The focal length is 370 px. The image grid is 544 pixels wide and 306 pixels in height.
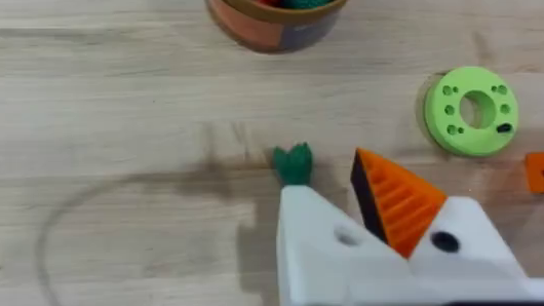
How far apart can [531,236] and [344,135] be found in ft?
0.687

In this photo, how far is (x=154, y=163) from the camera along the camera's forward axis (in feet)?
1.106

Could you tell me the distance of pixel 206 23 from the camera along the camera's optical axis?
35.9cm

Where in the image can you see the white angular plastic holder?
(314, 255)

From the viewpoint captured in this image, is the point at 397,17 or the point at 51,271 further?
the point at 397,17

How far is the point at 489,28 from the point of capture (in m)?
0.397

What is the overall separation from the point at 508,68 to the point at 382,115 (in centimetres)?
15.0

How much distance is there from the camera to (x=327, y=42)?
0.372 m

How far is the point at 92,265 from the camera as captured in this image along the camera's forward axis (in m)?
0.320

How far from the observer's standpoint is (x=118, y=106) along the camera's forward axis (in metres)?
0.339

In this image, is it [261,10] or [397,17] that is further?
[397,17]

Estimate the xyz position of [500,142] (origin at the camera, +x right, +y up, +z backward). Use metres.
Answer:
(0.216, 0.010, -0.358)

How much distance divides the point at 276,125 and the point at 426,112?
148 mm

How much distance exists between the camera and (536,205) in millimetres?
378

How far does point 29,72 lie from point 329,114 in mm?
280

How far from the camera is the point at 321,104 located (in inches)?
14.32

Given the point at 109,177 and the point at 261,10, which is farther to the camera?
the point at 109,177

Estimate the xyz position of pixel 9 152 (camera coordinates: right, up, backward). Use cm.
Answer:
(-23.0, 0.1, -32.3)
